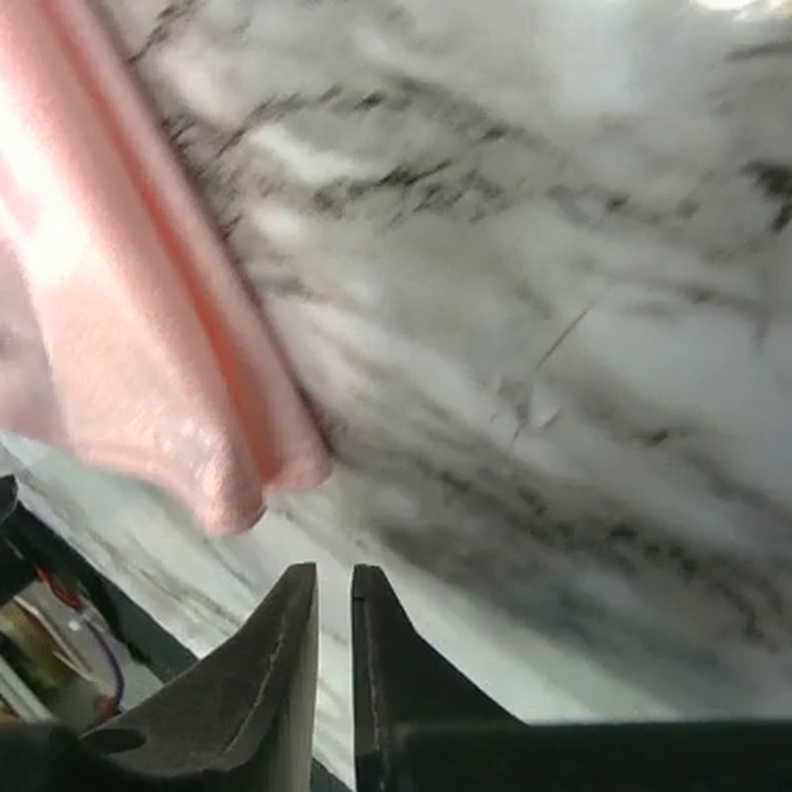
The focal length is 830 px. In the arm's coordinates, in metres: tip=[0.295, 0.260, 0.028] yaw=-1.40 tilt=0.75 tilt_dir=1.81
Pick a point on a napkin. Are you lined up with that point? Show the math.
Napkin: pixel (93, 283)
Going straight down, the gripper lands at: (382, 539)
Offset right in the picture ≈ -0.048 m
Offset up in the picture ≈ 0.044 m
Picture right, in the arm's axes = (cos(yaw), sin(yaw)) = (cos(-1.40), sin(-1.40)) = (0.170, -0.985)
Picture up, in the arm's axes = (-sin(yaw), cos(yaw)) = (0.985, 0.170)
Move = offset right × picture right + offset up × picture up = -0.048 × (0.170, -0.985) + 0.044 × (0.985, 0.170) = (0.035, 0.055) m
Goal = tip + move = (0.295, 0.260) + (0.035, 0.055) = (0.330, 0.315) m
Distance to move = √(0.035² + 0.055²) = 0.065 m
Lined up (within 0.02 m)? 0.065 ≥ 0.02, so no
